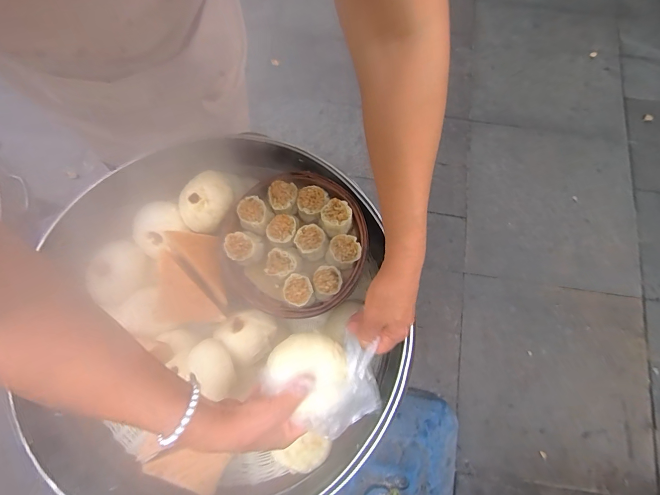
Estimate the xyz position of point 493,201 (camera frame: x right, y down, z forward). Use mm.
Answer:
(607, -169, 1206)

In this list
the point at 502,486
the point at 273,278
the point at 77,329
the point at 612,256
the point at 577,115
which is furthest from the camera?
the point at 577,115

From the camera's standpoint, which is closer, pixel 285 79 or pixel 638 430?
pixel 638 430

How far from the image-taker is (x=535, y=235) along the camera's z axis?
46.00 inches

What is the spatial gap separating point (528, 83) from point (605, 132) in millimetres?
358

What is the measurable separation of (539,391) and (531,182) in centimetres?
72.6

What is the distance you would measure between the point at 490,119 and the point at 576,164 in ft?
1.180

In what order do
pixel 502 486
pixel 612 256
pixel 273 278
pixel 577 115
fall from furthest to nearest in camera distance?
pixel 577 115 → pixel 612 256 → pixel 502 486 → pixel 273 278

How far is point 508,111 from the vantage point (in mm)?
1306

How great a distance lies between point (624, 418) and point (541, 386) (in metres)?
0.274

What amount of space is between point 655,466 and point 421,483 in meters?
0.820

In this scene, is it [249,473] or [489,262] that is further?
[489,262]

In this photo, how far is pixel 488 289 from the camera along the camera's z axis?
1.112 m

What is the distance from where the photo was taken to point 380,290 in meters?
0.336

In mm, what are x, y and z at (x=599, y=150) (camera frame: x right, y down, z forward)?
(1053, -380, 1270)

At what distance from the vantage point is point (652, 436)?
1023mm

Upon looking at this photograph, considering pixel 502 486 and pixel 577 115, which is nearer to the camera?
pixel 502 486

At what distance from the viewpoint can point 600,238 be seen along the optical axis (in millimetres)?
1166

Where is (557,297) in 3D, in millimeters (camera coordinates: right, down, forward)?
(785, 171, 1120)

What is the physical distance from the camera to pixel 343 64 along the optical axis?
1331 millimetres

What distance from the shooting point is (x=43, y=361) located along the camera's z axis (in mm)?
226

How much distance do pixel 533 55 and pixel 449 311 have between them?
113.1 cm

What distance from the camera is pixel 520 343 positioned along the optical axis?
107.4cm
